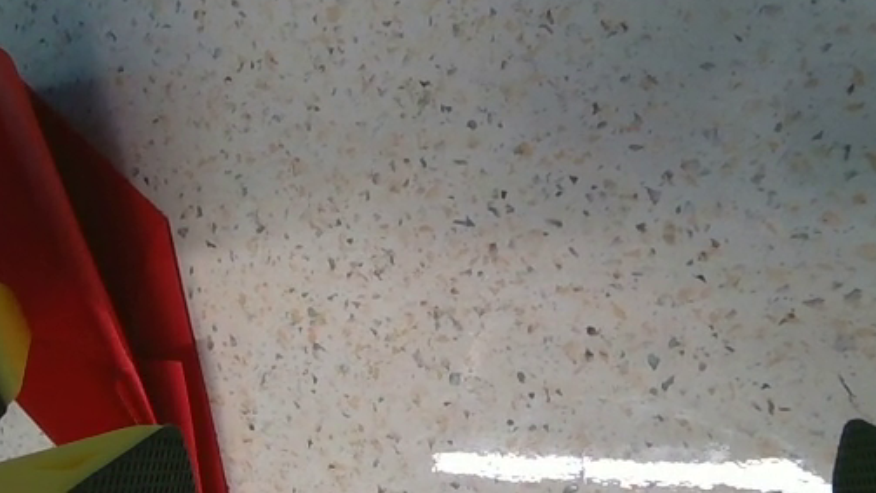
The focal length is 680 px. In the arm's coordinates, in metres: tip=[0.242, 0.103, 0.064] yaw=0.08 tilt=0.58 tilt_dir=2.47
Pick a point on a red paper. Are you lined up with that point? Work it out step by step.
Red paper: pixel (51, 222)
Spot straight below the gripper: (632, 350)
Gap right in the image ≈ -0.179 m
Gap up in the image ≈ 0.023 m
Image right, in the arm's axes = (cos(yaw), sin(yaw)) = (cos(0.08), sin(0.08)) = (0.997, 0.080)
Image up, in the arm's axes = (-sin(yaw), cos(yaw)) = (-0.080, 0.997)
Move = gap right × image right + gap up × image up = -0.179 × (0.997, 0.080) + 0.023 × (-0.080, 0.997) = (-0.180, 0.009) m
Goal = tip + move = (0.242, 0.103) + (-0.180, 0.009) = (0.062, 0.112) m
Length of the move = √((-0.180)² + 0.009²) = 0.180 m
Lined up (within 0.02 m)? 0.180 ≥ 0.02, so no
